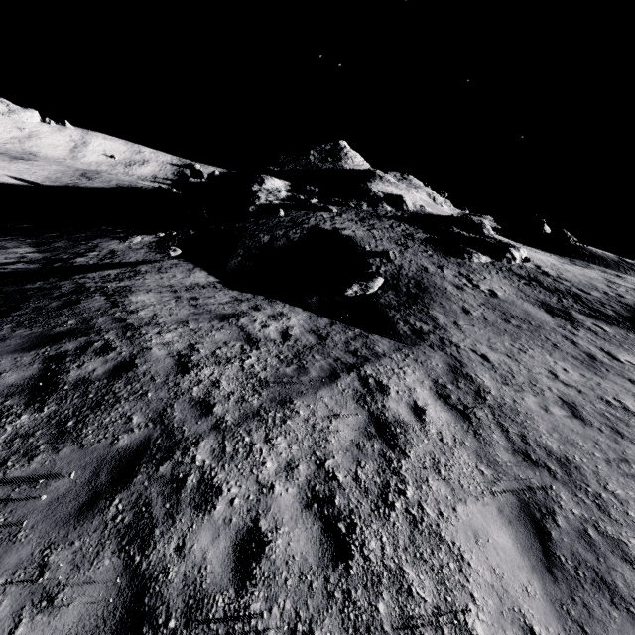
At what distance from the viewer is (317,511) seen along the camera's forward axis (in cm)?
411

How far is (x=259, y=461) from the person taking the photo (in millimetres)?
4547

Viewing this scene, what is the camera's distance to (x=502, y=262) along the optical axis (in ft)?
73.8

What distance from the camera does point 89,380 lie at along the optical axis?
5.61 metres

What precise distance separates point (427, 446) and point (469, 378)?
124 inches

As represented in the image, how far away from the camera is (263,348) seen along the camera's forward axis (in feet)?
25.9

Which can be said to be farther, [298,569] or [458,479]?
[458,479]

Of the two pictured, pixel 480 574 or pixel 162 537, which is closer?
pixel 162 537

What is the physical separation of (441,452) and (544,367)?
6.03 m

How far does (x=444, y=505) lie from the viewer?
466 cm

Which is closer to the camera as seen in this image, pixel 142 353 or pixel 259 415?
pixel 259 415

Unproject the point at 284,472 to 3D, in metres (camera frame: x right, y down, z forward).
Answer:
(-0.47, 2.20, 4.49)

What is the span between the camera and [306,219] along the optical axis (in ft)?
82.5

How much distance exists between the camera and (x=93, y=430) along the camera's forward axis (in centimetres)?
465

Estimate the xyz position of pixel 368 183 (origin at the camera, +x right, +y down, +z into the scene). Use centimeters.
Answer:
(577, -1518, 3584)

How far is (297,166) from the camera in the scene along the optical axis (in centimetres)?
4525

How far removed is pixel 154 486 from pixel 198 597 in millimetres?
1377

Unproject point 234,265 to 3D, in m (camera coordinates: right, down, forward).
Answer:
(-4.40, -2.77, 16.86)

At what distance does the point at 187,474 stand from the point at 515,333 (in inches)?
465

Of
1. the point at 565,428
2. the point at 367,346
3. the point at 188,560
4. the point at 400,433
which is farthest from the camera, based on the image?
the point at 367,346

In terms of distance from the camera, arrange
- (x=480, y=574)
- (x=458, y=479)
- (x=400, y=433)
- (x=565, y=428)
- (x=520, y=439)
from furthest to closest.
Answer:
(x=565, y=428)
(x=520, y=439)
(x=400, y=433)
(x=458, y=479)
(x=480, y=574)

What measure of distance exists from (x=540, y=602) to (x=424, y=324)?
26.1 ft

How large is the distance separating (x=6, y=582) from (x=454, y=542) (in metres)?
4.91
